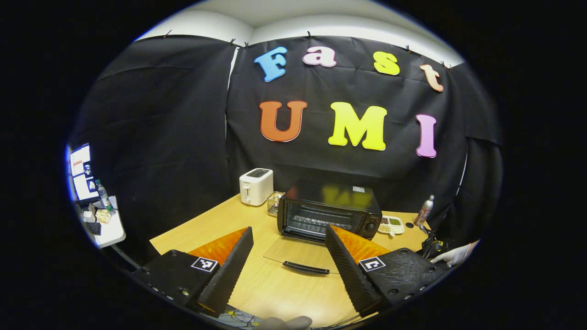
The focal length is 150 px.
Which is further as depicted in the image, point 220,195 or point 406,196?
point 220,195

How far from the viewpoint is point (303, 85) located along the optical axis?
74.3 cm

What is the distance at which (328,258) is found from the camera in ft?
1.222

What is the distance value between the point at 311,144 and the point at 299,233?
0.551 m

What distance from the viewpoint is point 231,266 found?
7.4 centimetres

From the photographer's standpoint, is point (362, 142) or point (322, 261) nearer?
point (322, 261)

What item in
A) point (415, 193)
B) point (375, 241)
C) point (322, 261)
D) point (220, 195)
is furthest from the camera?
point (220, 195)

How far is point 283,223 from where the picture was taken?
47.1 cm

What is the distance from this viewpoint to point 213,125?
0.795m

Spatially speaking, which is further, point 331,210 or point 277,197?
point 277,197

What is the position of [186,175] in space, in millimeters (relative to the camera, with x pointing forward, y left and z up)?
(715, 638, -49)

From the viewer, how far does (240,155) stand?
0.962m

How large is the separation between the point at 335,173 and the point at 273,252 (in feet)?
1.894

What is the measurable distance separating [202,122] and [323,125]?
72.3cm

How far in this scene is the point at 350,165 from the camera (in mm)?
771

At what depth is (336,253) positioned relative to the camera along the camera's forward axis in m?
0.104

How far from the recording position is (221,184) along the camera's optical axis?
0.951 meters

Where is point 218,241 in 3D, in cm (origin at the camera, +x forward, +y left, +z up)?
(10.1, 6.4, -7.2)

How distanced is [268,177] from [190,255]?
665mm

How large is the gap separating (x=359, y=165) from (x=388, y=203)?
0.341m

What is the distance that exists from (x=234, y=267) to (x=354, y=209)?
369 millimetres

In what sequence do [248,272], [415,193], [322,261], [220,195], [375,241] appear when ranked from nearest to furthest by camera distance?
1. [248,272]
2. [322,261]
3. [375,241]
4. [415,193]
5. [220,195]

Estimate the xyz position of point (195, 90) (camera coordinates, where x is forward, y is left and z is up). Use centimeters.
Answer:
(60.3, 57.3, 52.2)
